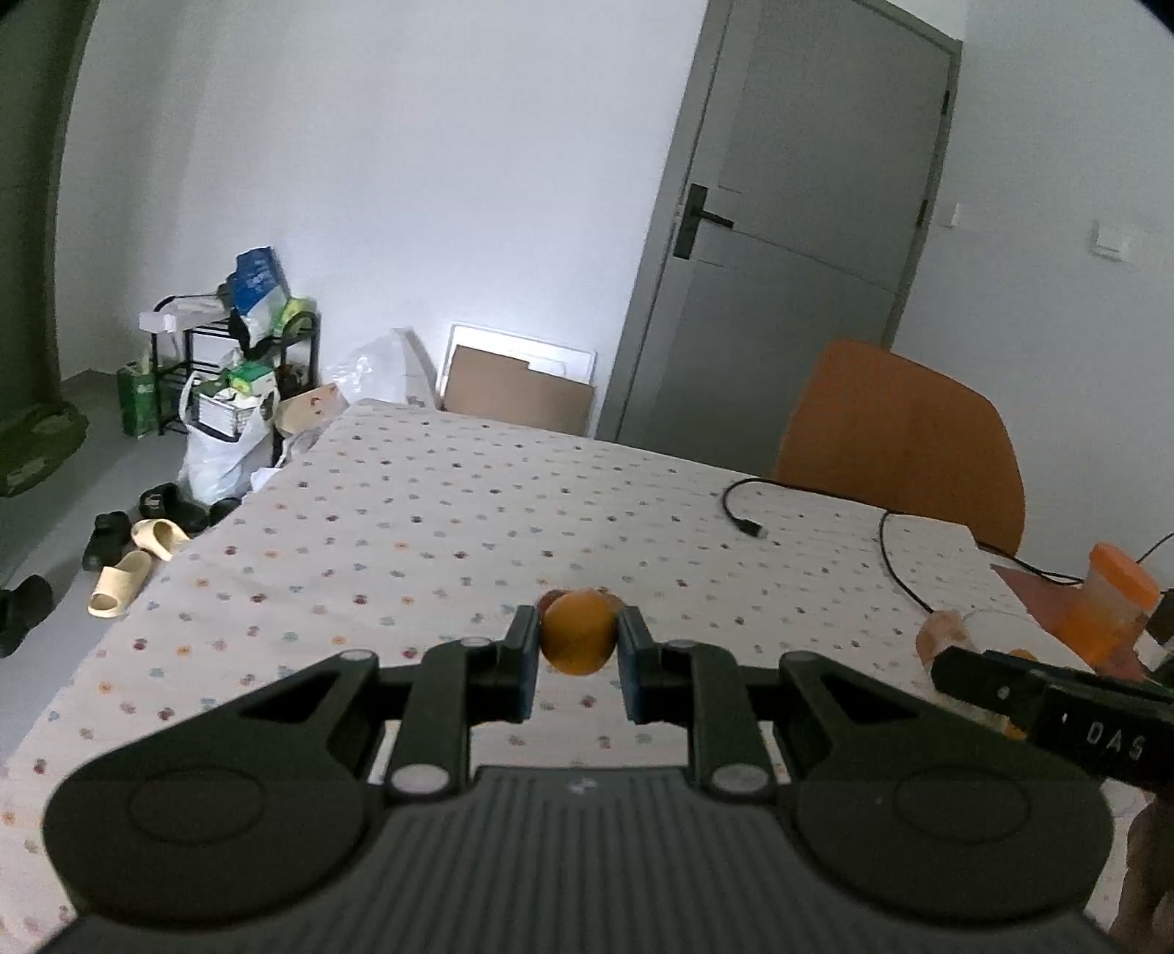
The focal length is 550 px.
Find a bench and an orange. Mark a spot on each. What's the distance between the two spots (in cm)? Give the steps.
Bench: pixel (439, 500), depth: about 38.8 cm
Orange: pixel (579, 632), depth: about 14.5 cm
Difference across the image: about 10.8 cm
Depth difference = 38.8 - 14.5 = 24.3 cm
Straight-line distance = sqrt(difference across the image^2 + depth difference^2) = sqrt(10.8^2 + 24.3^2) = 26.6 cm
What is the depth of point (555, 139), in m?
1.41
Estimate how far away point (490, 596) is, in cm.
30.9
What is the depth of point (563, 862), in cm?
4.6
